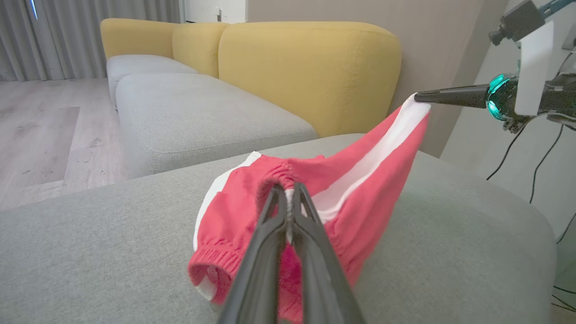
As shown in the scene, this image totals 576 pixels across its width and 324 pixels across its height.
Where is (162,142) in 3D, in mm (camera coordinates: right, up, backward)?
(-310, 74, -539)

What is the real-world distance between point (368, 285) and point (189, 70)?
1.79 m

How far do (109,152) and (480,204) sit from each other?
1478 mm

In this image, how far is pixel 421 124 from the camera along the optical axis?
0.906 feet

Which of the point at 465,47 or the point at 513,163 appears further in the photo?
the point at 513,163

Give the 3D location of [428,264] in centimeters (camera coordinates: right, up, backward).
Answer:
(16.4, -10.9, -25.4)

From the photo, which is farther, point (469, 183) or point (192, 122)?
point (192, 122)

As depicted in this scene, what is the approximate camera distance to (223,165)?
1.335ft

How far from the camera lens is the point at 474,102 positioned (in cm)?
25.6

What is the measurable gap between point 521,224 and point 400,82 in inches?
26.99

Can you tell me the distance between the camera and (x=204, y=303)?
18.5cm

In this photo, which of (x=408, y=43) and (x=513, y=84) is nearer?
(x=513, y=84)

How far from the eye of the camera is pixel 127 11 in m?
2.53

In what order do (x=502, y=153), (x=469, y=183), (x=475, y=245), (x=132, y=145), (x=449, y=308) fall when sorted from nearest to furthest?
(x=449, y=308)
(x=475, y=245)
(x=469, y=183)
(x=132, y=145)
(x=502, y=153)

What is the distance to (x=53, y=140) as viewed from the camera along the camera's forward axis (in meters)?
1.16

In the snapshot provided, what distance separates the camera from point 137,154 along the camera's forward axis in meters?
0.54

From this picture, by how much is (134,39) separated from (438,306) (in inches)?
112.11

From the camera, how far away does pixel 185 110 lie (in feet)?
2.25

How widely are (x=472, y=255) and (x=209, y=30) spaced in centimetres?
181.1

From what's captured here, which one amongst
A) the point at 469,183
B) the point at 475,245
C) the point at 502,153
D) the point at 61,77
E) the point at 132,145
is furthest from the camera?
the point at 61,77

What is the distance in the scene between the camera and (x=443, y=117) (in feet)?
2.63

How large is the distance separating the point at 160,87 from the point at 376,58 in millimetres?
851

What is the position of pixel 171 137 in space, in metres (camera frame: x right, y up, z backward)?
(-0.294, 0.089, -0.552)
